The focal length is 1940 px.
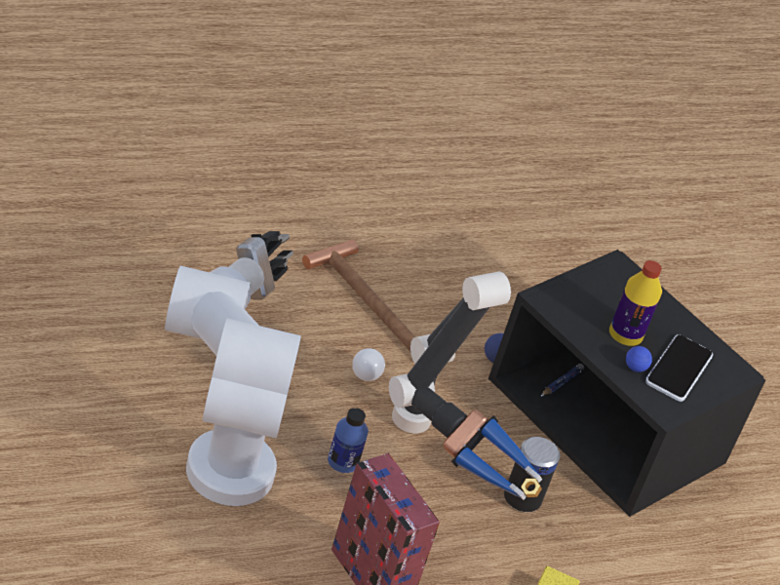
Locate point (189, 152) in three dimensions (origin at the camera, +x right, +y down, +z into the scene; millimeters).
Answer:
(-386, -269, 3738)

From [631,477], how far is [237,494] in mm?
696

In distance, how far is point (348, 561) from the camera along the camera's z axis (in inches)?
119.69

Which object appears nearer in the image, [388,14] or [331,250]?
[331,250]

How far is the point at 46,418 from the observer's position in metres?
3.16

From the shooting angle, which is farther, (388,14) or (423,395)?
(388,14)

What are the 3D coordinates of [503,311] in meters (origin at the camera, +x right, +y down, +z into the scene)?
(0.210, 0.035, 3.589)

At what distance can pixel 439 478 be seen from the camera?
3.25m

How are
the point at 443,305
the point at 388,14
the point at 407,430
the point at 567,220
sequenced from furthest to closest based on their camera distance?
the point at 388,14 > the point at 567,220 > the point at 443,305 > the point at 407,430

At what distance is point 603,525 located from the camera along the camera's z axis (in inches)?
127.74

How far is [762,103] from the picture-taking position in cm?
427.9

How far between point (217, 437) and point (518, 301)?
0.59 m

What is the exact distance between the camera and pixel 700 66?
170.71 inches

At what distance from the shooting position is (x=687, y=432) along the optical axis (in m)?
3.19

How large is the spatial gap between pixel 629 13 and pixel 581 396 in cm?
130.9

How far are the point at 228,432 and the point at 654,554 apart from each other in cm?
74.7

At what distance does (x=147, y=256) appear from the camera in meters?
3.50

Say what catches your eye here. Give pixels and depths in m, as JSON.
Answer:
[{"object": "bottle", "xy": [348, 442], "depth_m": 3.160}]
